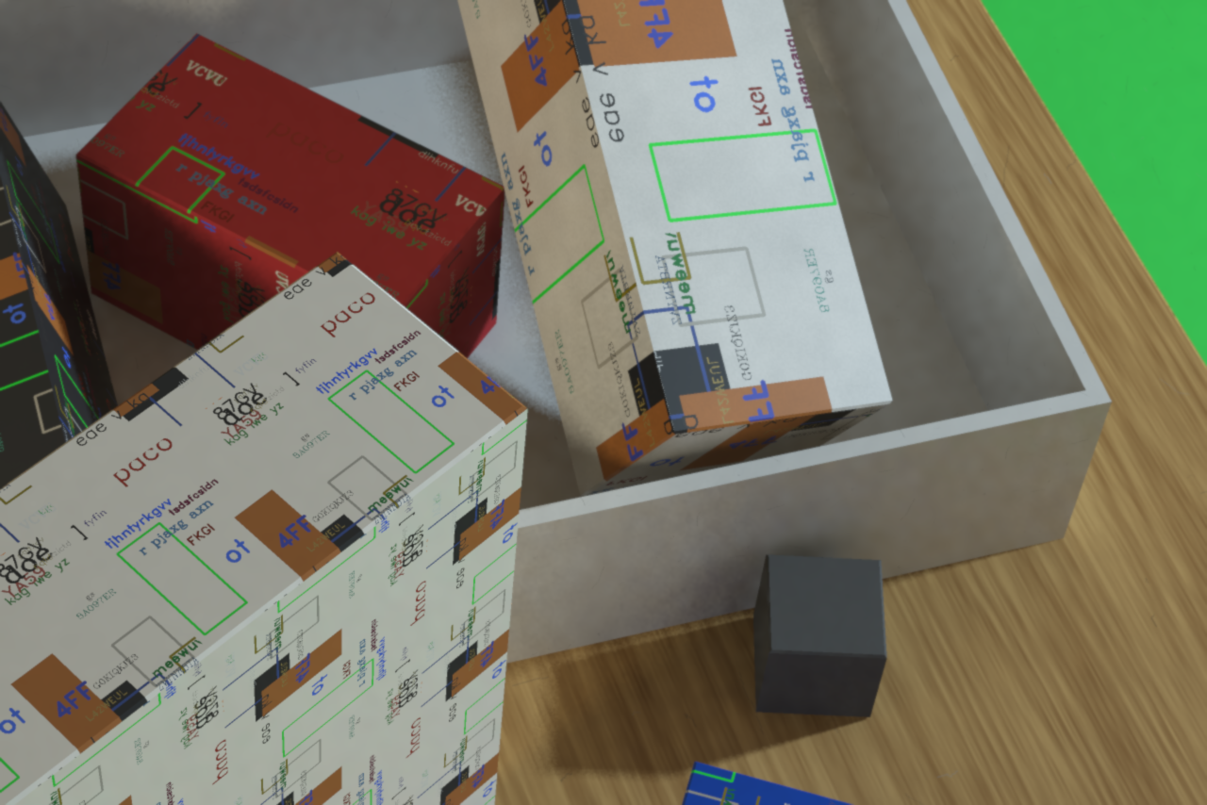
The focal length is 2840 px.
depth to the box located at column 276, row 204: 35.8 inches.
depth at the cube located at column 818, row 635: 34.3 inches.
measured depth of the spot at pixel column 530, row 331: 38.5 inches.
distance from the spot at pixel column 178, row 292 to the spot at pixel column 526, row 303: 4.8 inches.
